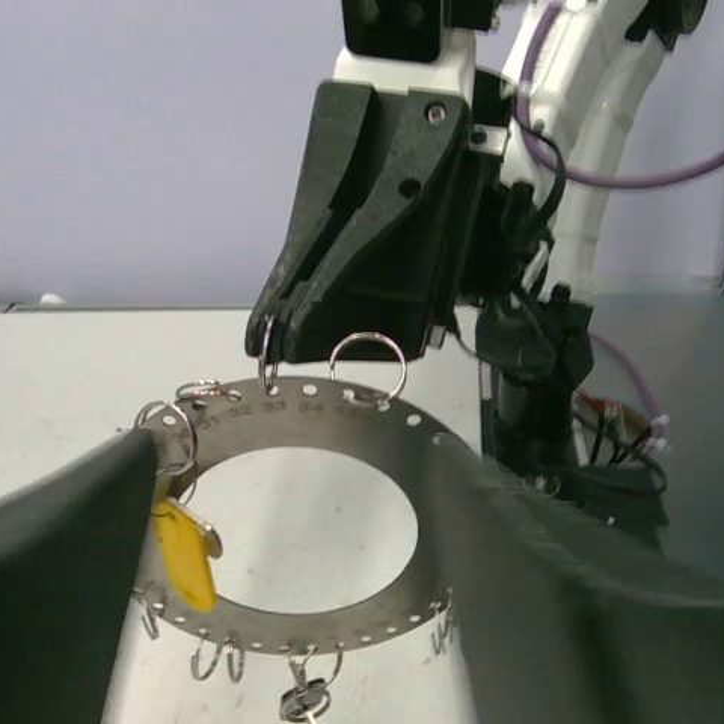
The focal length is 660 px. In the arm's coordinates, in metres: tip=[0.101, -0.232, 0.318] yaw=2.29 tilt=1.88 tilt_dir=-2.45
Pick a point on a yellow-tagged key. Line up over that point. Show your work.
Yellow-tagged key: pixel (187, 552)
Where the gripper would land: (319, 613)
Error right in the picture ≈ -0.030 m
Error up in the picture ≈ -0.003 m
Picture right, in the arm's axes = (cos(yaw), sin(yaw)) = (cos(2.29), sin(2.29)) = (-0.659, 0.752)
Picture up, in the arm's axes = (-sin(yaw), cos(yaw)) = (-0.752, -0.659)
Move = error right * picture right + error up * picture up = -0.030 * (-0.659, 0.752) + (-0.003) * (-0.752, -0.659) = (0.022, -0.021) m
Goal = tip + move = (0.101, -0.232) + (0.022, -0.021) = (0.123, -0.253) m
Distance to move = sqrt(0.022^2 + (-0.021)^2) = 0.030 m
Lined up before moving (within 0.02 m)? 0.030 >= 0.02, so no
